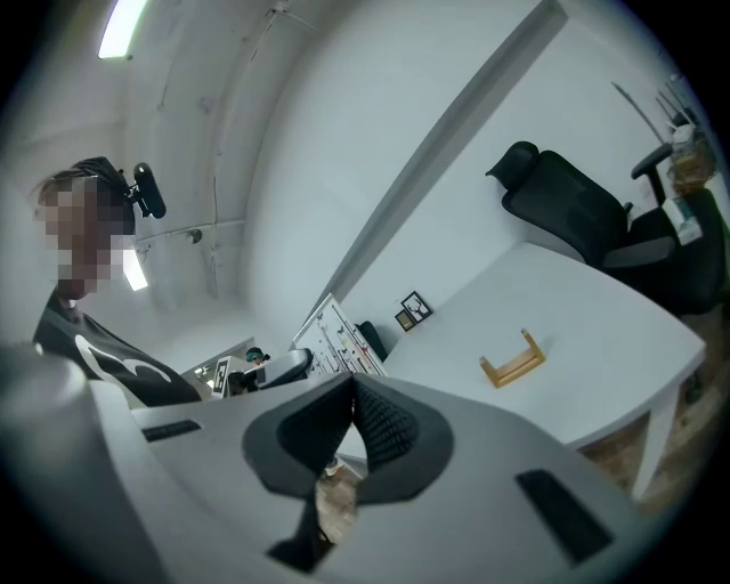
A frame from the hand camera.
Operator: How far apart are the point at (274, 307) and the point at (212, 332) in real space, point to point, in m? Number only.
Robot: 1.48
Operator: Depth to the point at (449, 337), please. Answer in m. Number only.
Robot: 0.61
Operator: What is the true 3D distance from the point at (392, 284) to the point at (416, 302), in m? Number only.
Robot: 0.22
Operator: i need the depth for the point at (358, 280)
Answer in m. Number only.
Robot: 1.45
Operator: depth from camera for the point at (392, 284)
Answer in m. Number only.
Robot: 1.28
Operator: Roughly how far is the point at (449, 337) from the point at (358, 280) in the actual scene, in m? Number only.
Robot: 0.96
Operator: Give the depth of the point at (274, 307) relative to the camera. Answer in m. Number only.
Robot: 2.25
